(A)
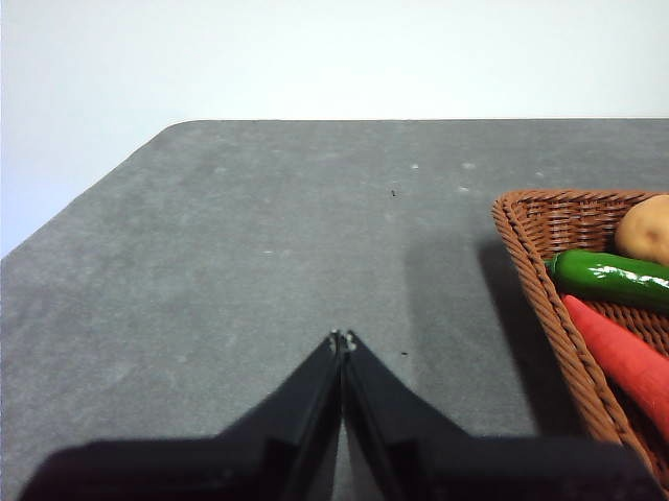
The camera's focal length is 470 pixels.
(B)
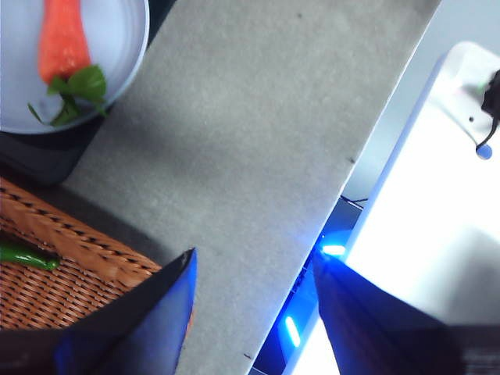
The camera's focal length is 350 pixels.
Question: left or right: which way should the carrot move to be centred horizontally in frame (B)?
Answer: right

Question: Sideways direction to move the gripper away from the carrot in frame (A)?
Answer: left

